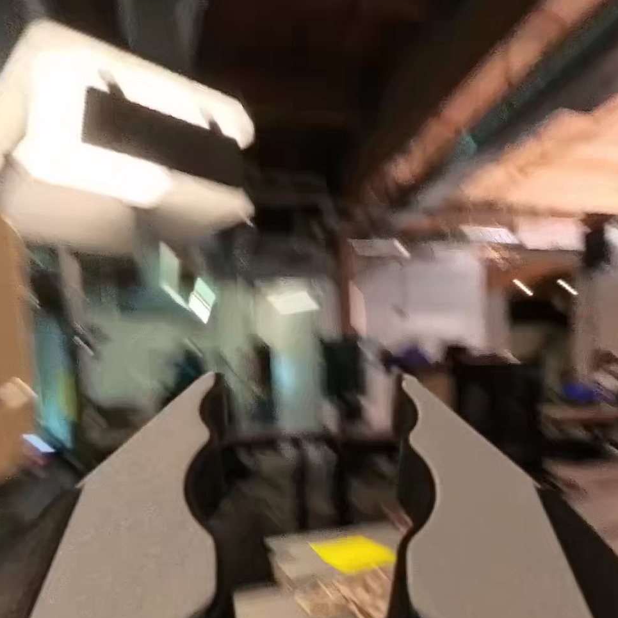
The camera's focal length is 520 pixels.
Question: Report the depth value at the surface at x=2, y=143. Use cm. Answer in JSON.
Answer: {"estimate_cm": 61.9}

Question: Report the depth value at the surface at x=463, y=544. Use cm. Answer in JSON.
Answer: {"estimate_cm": 7.4}

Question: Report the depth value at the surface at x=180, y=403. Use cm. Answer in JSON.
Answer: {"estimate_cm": 11.5}

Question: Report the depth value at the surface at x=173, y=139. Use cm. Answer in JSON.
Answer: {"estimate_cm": 54.8}

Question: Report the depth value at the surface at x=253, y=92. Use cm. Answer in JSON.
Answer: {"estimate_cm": 449.7}

